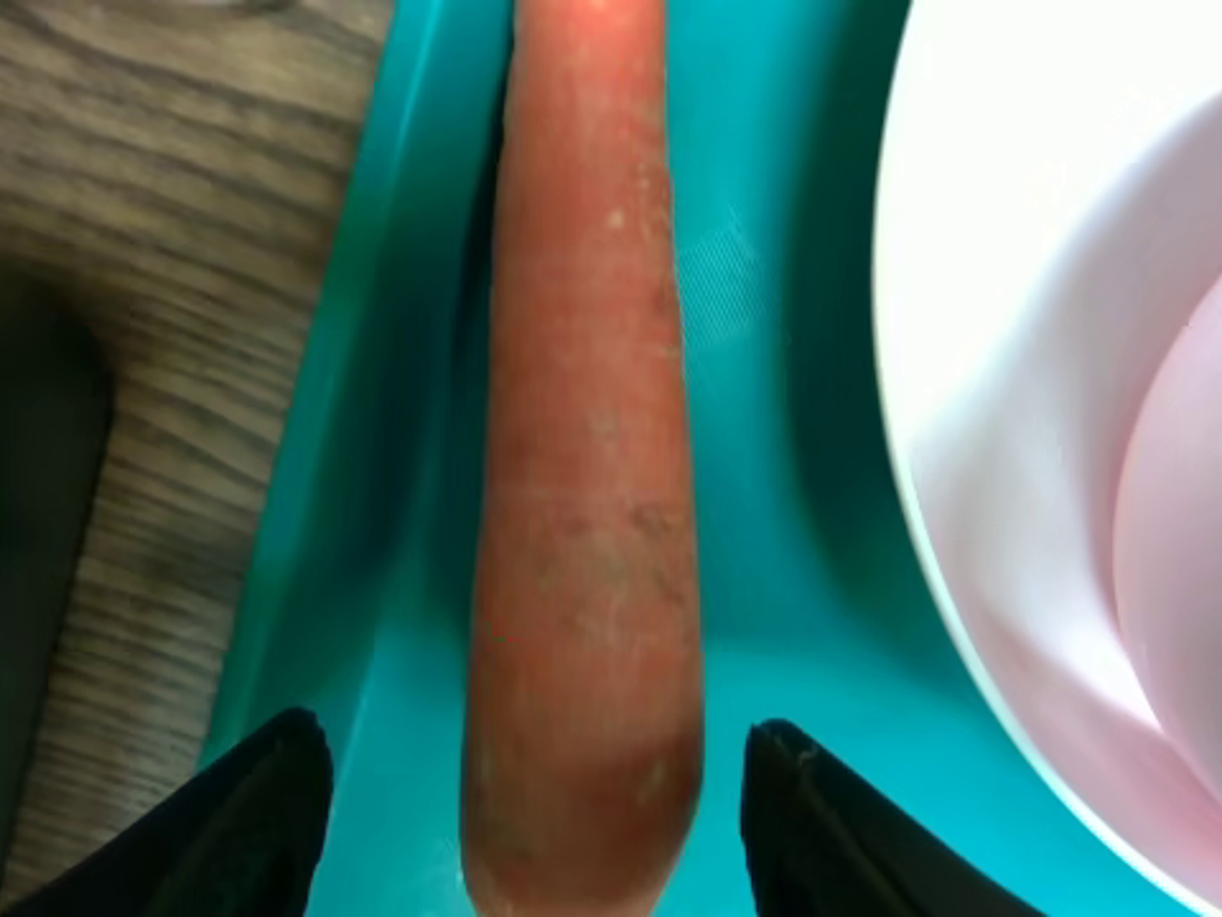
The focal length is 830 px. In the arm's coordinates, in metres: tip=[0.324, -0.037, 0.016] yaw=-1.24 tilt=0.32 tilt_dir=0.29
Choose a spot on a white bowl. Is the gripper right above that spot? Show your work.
White bowl: pixel (1116, 128)
Going straight down, the gripper lands at: (531, 753)
Gap right in the image: about 0.071 m
Gap up in the image: about 0.073 m
Image right, in the arm's axes = (cos(yaw), sin(yaw)) = (cos(-1.24), sin(-1.24)) = (0.325, -0.946)
Image up, in the arm's axes = (-sin(yaw), cos(yaw)) = (0.946, 0.325)
Move = gap right * image right + gap up * image up = 0.071 * (0.325, -0.946) + 0.073 * (0.946, 0.325) = (0.092, -0.043) m
Target = tip + move = (0.324, -0.037) + (0.092, -0.043) = (0.416, -0.080) m
Length of the move = sqrt(0.092^2 + (-0.043)^2) = 0.102 m
Lined up (within 0.02 m)? 0.102 >= 0.02, so no
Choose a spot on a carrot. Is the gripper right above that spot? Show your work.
Carrot: pixel (584, 640)
Going straight down, the gripper lands at: (531, 753)
Gap right in the image: about 0.005 m
Gap up in the image: about 0.018 m
Image right, in the arm's axes = (cos(yaw), sin(yaw)) = (cos(-1.24), sin(-1.24)) = (0.325, -0.946)
Image up, in the arm's axes = (-sin(yaw), cos(yaw)) = (0.946, 0.325)
Move = gap right * image right + gap up * image up = 0.005 * (0.325, -0.946) + 0.018 * (0.946, 0.325) = (0.019, 0.001) m
Target = tip + move = (0.324, -0.037) + (0.019, 0.001) = (0.343, -0.036) m
Length of the move = sqrt(0.019^2 + 0.001^2) = 0.019 m
Lined up (within 0.02 m)? 0.019 < 0.02, so yes
